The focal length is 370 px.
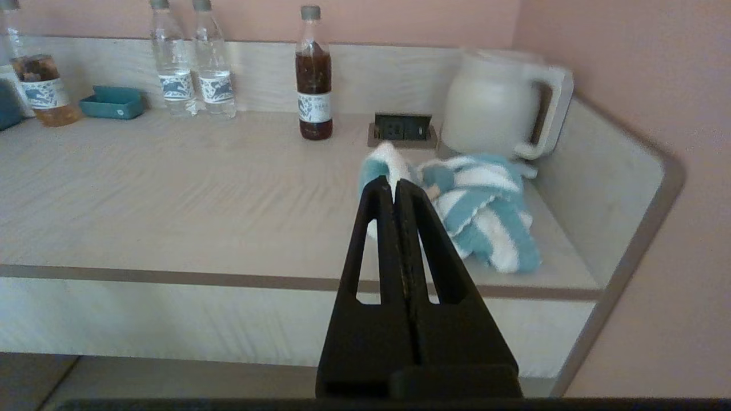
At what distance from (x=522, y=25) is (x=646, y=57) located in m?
0.379

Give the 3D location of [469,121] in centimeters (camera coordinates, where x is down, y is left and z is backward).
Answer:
(-12.9, -15.2, -54.3)

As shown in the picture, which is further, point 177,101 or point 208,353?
point 177,101

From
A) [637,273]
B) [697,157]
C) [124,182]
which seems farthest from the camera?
[124,182]

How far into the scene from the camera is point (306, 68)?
0.645 metres

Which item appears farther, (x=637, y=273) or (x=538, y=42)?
(x=538, y=42)

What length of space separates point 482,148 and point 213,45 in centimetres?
56.6

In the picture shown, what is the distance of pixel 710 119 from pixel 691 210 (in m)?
0.077

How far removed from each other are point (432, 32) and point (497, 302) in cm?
58.4

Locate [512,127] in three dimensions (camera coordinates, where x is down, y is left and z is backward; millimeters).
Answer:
(-116, -210, -524)

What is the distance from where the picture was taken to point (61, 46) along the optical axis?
2.587 feet

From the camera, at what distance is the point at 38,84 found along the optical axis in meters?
0.715

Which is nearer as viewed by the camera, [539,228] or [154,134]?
[539,228]

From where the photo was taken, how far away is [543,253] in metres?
0.449

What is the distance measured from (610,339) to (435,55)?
601 mm

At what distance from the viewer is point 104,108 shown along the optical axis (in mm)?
788

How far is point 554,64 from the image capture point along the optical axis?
562mm

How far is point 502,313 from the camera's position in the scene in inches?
16.71

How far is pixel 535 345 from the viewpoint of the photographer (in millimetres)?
457

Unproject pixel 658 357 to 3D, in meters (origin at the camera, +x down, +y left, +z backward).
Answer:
(0.144, -0.284, -0.351)

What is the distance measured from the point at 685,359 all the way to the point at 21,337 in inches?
29.82

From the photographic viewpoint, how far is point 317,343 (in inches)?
18.65

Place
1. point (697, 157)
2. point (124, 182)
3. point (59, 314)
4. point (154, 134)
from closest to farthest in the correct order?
point (697, 157), point (59, 314), point (124, 182), point (154, 134)
